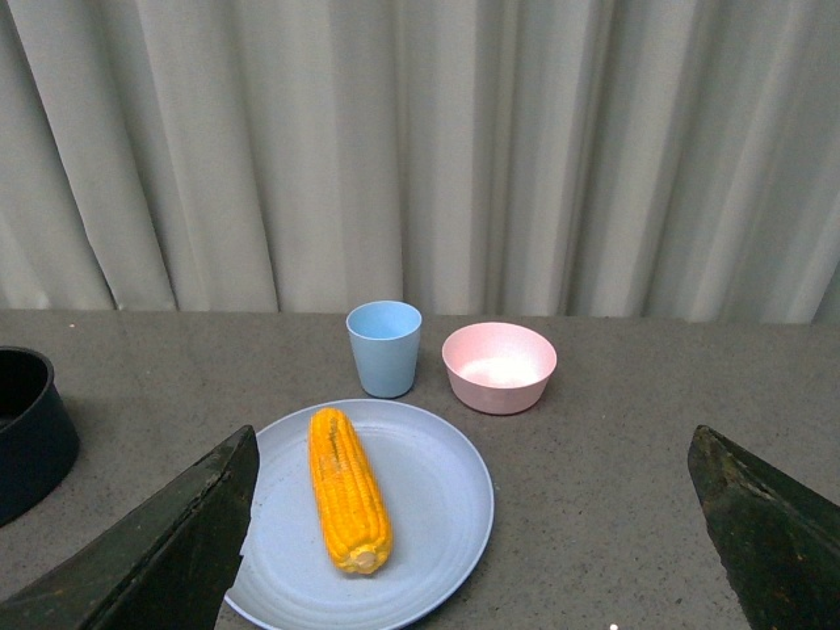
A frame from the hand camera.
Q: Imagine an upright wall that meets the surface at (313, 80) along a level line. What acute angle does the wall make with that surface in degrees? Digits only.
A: 4
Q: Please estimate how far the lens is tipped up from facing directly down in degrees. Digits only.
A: 61
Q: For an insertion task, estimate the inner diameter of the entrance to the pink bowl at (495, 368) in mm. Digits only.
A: 116
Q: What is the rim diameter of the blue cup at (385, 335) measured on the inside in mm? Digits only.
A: 73
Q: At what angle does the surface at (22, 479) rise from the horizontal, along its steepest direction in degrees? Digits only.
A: 82
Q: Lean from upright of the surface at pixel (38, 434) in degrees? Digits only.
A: 4
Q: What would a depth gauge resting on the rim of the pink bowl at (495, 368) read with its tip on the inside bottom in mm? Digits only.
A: 43
